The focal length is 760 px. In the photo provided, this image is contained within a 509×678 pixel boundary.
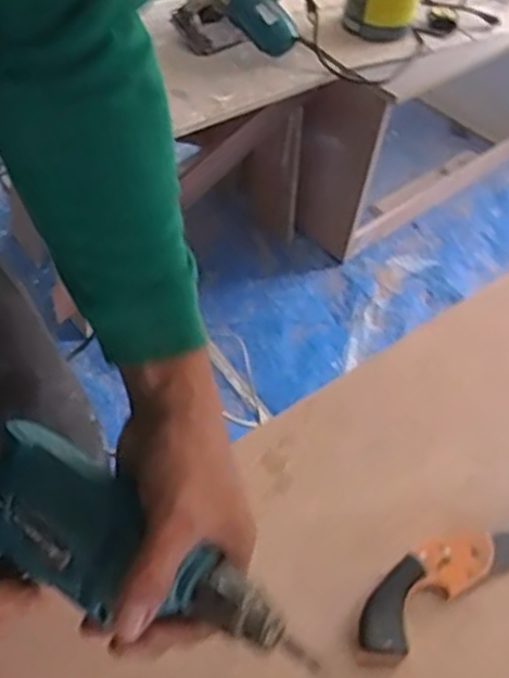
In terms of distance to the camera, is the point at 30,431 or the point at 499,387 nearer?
the point at 30,431

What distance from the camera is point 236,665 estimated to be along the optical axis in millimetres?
678

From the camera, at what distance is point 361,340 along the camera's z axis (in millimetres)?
1782

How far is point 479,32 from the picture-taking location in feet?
5.659

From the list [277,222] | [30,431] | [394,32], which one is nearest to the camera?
[30,431]

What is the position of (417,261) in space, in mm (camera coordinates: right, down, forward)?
(423, -205, 1995)

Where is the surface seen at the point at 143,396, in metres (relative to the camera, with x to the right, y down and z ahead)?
(-0.069, 0.034, 0.479)

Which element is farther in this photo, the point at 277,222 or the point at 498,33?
the point at 277,222

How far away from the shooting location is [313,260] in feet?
6.360

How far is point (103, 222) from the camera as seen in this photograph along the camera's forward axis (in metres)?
0.430

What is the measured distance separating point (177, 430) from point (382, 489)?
40.9cm

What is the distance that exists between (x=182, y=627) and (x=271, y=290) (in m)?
1.477

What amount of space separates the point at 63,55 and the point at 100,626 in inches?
12.59

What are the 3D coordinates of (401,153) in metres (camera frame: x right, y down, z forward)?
(0.442, -0.561, 2.260)

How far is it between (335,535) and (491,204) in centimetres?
164.8

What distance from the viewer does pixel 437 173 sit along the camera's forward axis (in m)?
2.212

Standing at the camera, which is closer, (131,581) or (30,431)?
(131,581)

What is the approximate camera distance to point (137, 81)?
41.6 centimetres

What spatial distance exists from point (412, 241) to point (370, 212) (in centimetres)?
14.7

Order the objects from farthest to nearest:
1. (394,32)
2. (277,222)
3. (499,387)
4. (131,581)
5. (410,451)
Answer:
(277,222) → (394,32) → (499,387) → (410,451) → (131,581)

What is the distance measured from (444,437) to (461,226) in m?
1.334

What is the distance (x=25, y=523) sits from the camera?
1.563ft

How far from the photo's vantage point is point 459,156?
2.303 m
